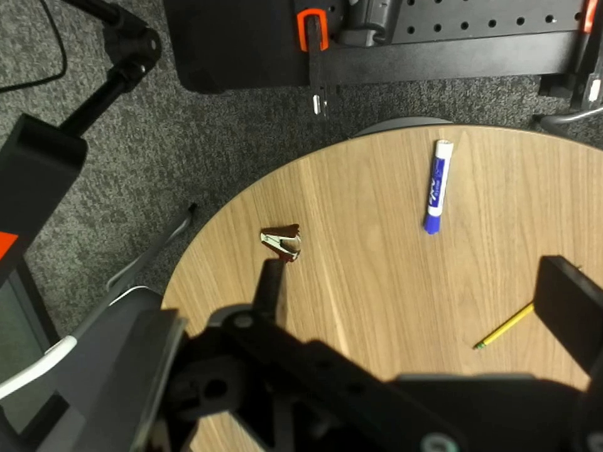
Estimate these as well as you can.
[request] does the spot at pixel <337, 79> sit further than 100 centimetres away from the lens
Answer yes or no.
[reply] No.
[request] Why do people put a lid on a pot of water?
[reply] A lid traps heat so the water boils sooner.
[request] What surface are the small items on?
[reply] They are on a round table with a light wood-grain top.
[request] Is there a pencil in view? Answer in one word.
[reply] Yes
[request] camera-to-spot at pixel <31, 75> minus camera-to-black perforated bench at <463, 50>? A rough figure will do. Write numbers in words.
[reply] One hundred four centimetres.
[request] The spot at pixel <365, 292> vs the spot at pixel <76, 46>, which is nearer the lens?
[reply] The spot at pixel <365, 292>.
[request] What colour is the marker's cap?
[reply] The marker's cap is blue.
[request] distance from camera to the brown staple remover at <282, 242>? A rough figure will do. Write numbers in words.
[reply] Sixty-five centimetres.
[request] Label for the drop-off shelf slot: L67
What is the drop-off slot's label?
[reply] Slot L67
